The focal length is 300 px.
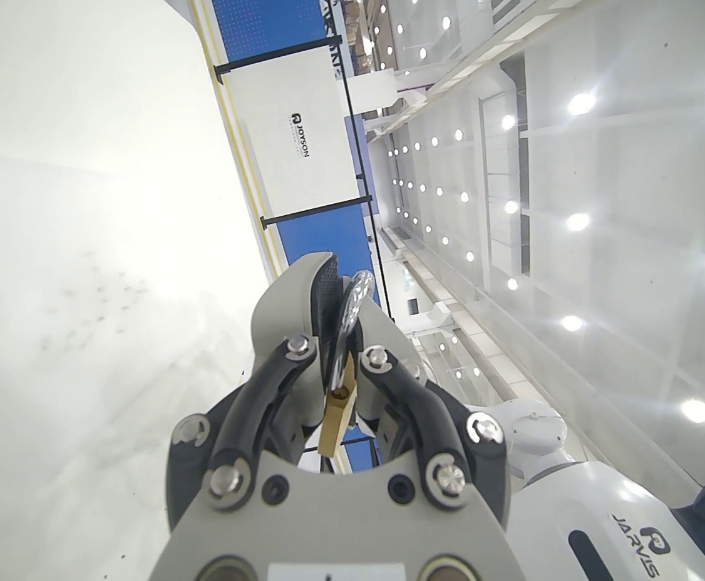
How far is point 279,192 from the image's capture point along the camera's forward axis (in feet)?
9.405

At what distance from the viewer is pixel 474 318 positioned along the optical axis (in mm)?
7533

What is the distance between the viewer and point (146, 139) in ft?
1.081

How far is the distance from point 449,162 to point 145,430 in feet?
27.939

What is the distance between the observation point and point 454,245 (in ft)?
26.851

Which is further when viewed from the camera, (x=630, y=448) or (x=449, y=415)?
(x=630, y=448)

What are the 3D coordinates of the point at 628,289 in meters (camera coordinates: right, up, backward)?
(4.235, 0.003, -4.464)

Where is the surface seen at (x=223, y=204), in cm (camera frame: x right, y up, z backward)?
(-24.0, 16.0, -54.8)

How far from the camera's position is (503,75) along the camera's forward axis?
18.386 ft

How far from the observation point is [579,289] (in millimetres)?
5233

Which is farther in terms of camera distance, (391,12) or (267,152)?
(391,12)

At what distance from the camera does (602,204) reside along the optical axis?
458.7 centimetres

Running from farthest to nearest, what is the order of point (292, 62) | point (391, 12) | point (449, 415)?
point (391, 12) > point (292, 62) > point (449, 415)

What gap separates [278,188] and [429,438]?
10.005 ft

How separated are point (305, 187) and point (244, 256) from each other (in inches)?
95.53

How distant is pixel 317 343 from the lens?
0.102 metres

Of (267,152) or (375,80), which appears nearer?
(267,152)

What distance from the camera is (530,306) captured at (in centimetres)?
629.1

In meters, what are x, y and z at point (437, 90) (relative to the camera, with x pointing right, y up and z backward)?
(1.944, 4.549, -6.603)

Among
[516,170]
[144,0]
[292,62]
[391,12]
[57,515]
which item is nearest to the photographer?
[57,515]

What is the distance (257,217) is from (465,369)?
579.7cm

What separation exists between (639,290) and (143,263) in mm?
6043

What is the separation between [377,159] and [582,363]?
7026 millimetres
